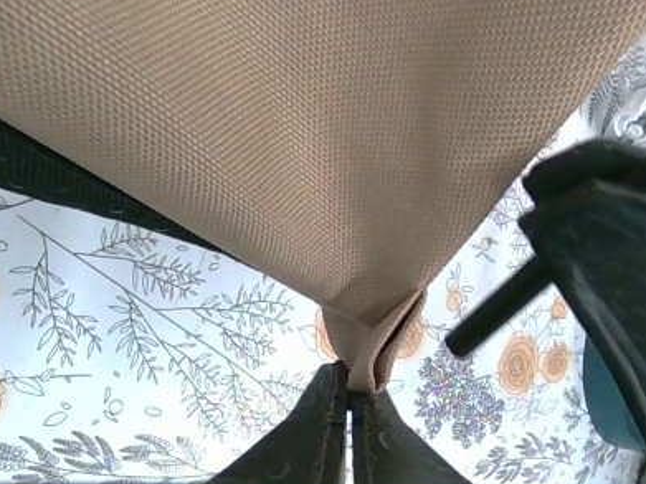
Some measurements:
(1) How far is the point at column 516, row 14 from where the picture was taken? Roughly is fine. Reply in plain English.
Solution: I'd estimate 11 cm.
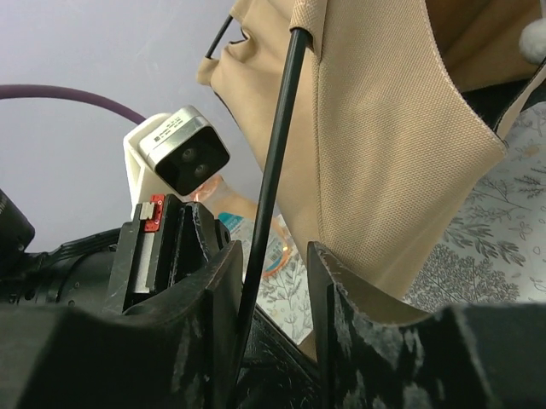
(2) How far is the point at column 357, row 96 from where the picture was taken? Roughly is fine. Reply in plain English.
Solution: I'd estimate 14 cm.
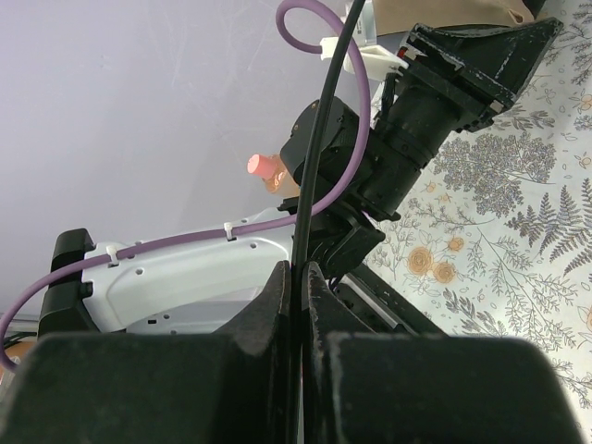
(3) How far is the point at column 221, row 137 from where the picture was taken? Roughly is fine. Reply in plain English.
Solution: I'd estimate 62 cm.
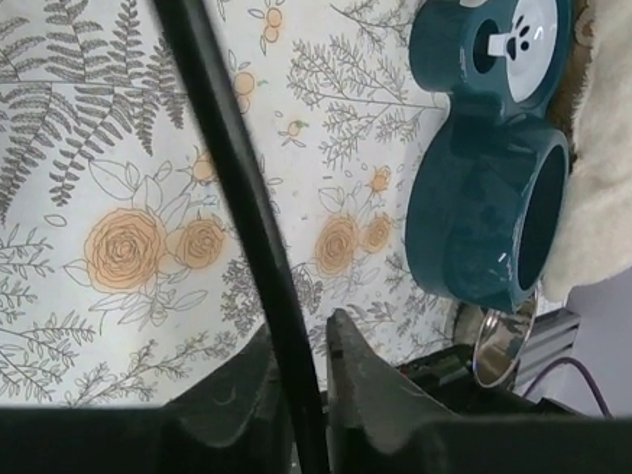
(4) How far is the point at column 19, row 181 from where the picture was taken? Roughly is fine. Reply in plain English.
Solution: I'd estimate 22 cm.
